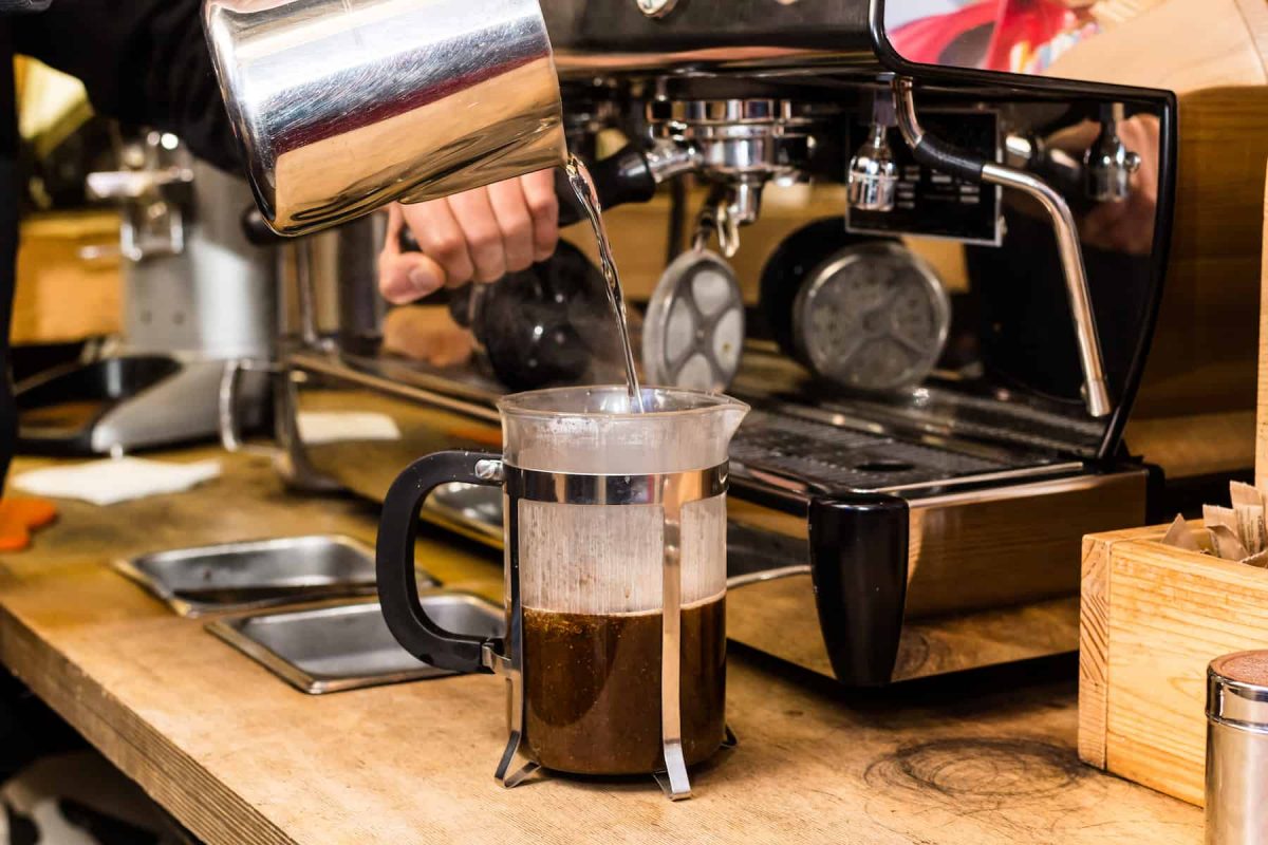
How far away from the viewer does the glass carafe of french press sit? Spell it out.
Answer:
Three feet
In terms of distance from the camera, does the white paper napkin @ (116, 481) exceed the stainless steel tray @ (349, 641)? Reply YES or NO.
Answer:
YES
Distance from the stainless steel tray @ (349, 641) to pixel (136, 312)? Spell it out.
Answer:
Two feet
I'd like the distance from the camera to pixel (1218, 169). Spell it out.
Answer:
Four feet
please estimate depth for the second stainless steel tray @ (256, 573)
Spell it out.
Answer:
Five feet
Estimate the distance from the camera to pixel (186, 89). Spell it out.
Answer:
Five feet
Say the depth of pixel (136, 312). Spell it out.
Answer:
Six feet
